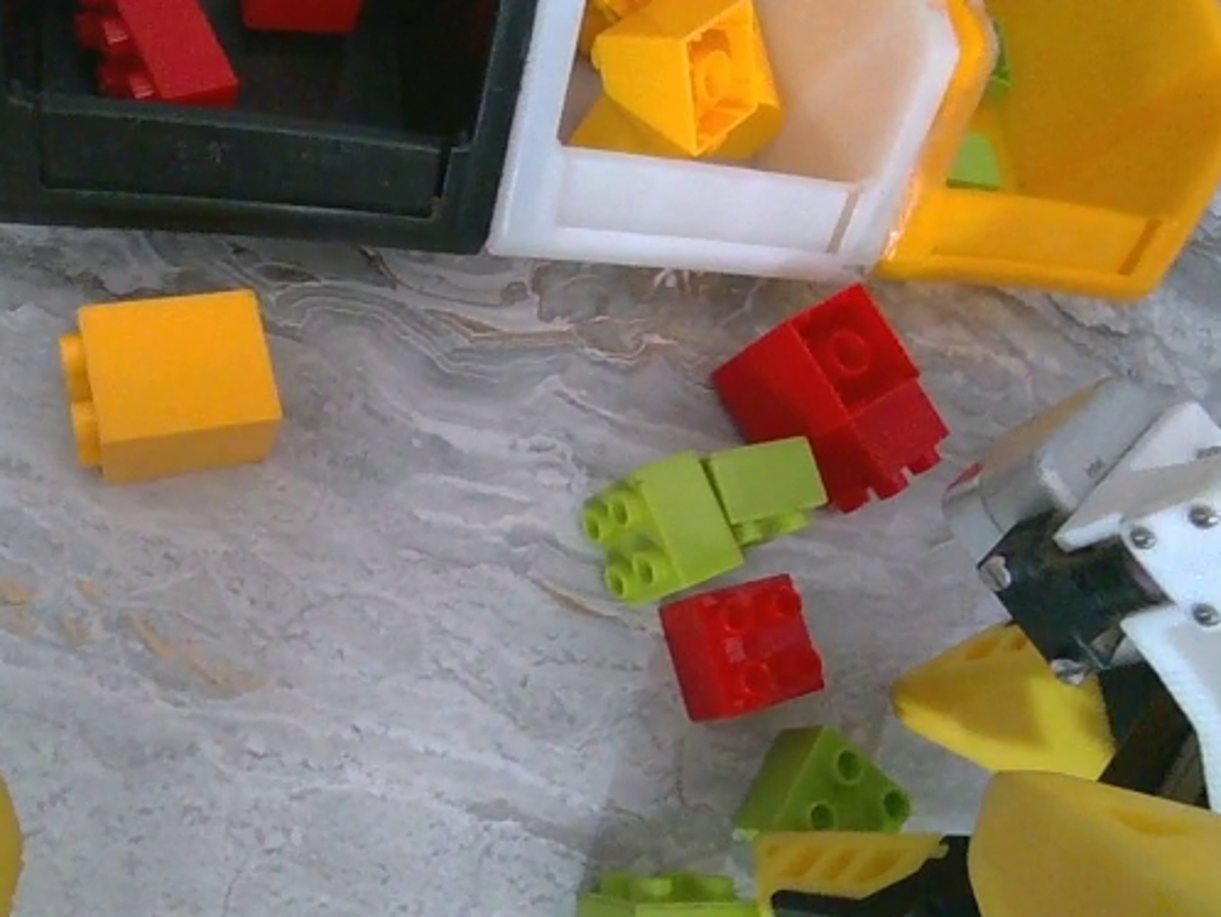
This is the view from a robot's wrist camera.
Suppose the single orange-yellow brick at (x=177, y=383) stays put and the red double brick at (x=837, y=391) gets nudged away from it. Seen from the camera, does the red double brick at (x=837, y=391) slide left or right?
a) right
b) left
a
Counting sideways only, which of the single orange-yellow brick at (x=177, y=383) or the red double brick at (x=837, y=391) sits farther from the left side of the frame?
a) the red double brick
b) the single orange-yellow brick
a
